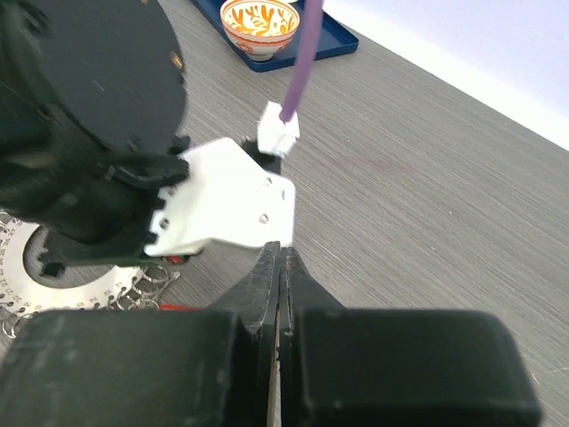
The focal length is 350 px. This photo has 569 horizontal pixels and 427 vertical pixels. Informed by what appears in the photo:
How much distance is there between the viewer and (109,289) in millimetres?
293

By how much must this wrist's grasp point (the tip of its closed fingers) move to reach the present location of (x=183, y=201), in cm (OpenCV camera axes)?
(-4.9, -2.4, 2.8)

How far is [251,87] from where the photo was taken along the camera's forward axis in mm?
490

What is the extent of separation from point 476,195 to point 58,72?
1.498ft

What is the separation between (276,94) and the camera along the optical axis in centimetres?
49.0

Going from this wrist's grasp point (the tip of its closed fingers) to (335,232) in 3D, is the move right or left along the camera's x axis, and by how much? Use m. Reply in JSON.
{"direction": "right", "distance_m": 0.055}

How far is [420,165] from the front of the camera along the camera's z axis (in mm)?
449

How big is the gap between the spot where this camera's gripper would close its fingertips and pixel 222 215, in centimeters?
3.3

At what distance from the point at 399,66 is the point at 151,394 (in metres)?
0.654

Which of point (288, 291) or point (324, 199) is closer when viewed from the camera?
point (288, 291)

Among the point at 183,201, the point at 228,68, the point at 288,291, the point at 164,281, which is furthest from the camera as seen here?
the point at 228,68

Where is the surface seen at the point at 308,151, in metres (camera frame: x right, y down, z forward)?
(0.029, -0.076, 0.431)

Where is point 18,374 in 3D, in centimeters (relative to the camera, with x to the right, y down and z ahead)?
(-2.4, 1.4, 3.1)

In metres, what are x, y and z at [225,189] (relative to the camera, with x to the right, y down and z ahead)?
(-0.028, -0.011, 0.163)

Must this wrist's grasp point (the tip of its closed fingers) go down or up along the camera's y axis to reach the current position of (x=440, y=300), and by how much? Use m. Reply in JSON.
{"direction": "down", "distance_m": 0.067}

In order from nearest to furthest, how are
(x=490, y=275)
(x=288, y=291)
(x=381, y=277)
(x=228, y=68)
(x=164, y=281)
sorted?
(x=288, y=291) < (x=164, y=281) < (x=381, y=277) < (x=490, y=275) < (x=228, y=68)

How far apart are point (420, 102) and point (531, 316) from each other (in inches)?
13.21

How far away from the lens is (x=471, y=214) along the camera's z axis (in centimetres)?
41.2

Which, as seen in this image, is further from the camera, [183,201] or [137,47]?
[183,201]

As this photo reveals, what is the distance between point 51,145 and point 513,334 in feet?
1.274

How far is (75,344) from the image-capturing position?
0.032 m

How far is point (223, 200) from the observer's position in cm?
16.2

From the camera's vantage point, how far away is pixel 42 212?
152 millimetres

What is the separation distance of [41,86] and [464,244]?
0.400 m

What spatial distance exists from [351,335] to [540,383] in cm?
37.3

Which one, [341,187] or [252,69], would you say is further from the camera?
[252,69]

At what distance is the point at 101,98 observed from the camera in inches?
3.75
